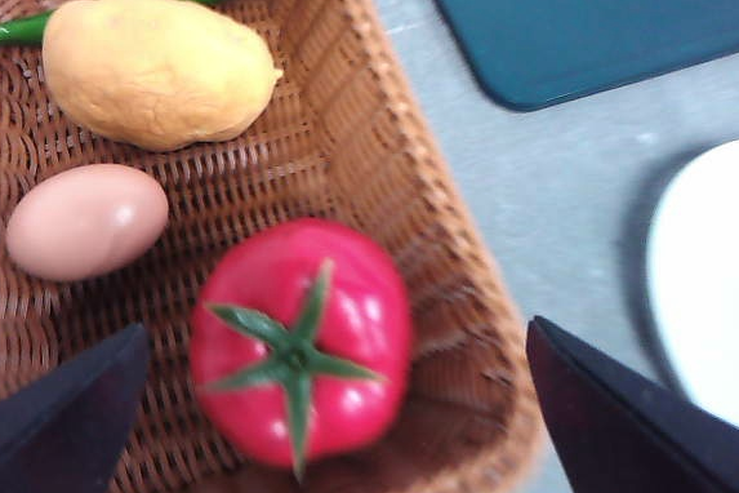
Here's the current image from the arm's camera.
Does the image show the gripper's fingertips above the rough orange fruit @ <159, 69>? No.
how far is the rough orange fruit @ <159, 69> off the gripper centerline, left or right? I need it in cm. Should be 7.2 centimetres to the left.
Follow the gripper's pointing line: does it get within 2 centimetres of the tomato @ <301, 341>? no
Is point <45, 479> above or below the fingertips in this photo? Point <45, 479> appears below the fingertips in the photo.
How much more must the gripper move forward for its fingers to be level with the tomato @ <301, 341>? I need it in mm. Something like 48 millimetres.
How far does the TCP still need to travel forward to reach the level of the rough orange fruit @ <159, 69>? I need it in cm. The rough orange fruit @ <159, 69> is 12.9 centimetres ahead.
